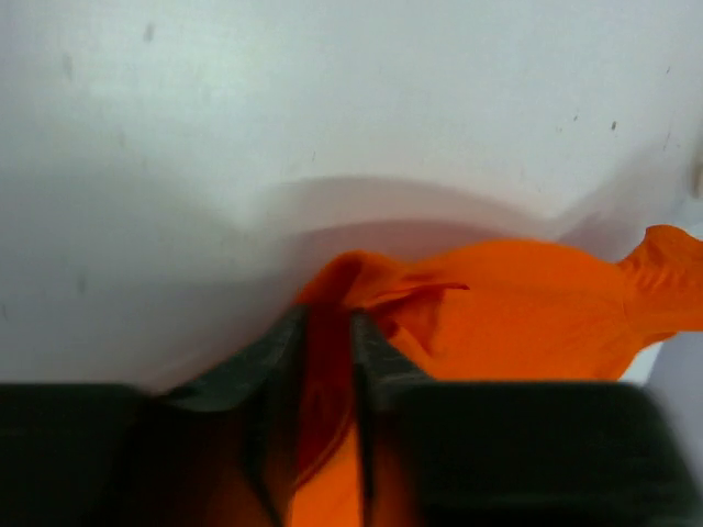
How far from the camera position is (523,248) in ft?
0.730

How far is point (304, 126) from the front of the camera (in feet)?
0.456

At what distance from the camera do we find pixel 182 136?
0.117m

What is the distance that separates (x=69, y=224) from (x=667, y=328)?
0.327m

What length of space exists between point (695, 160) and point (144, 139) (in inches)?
19.60

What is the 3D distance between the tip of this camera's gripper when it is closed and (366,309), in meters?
0.023

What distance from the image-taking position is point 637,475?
30 millimetres

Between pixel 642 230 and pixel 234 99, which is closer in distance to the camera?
pixel 234 99

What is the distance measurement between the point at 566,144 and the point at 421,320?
14.5 cm

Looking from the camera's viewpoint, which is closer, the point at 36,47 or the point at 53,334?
the point at 36,47

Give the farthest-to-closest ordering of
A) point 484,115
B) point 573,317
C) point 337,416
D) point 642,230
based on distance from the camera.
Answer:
point 642,230 → point 573,317 → point 484,115 → point 337,416

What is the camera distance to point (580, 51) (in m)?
0.222

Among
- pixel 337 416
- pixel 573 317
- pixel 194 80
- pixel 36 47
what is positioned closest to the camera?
pixel 36 47

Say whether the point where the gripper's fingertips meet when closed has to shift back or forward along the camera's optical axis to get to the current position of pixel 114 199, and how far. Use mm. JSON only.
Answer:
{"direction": "back", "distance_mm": 38}

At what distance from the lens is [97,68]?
0.100 meters

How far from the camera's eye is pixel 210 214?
13.0 cm

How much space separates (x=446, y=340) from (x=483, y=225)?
0.064 meters

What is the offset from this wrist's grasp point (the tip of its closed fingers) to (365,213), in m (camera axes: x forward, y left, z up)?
(0.019, -0.014, 0.038)

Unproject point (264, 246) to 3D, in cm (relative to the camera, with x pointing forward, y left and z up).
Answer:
(14.6, 2.7, 0.7)

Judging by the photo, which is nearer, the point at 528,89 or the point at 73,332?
the point at 73,332

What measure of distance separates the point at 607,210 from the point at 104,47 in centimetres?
33.7

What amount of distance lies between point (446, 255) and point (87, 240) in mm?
144

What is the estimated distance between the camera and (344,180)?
156mm

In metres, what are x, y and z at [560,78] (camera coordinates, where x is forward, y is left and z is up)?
(0.220, -0.112, 0.098)

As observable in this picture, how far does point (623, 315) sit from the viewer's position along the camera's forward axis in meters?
0.268

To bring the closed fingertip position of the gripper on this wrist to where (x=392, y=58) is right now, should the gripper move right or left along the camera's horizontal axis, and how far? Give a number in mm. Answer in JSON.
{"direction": "right", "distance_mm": 23}

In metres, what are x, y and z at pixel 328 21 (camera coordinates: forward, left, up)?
(0.131, 0.004, 0.076)
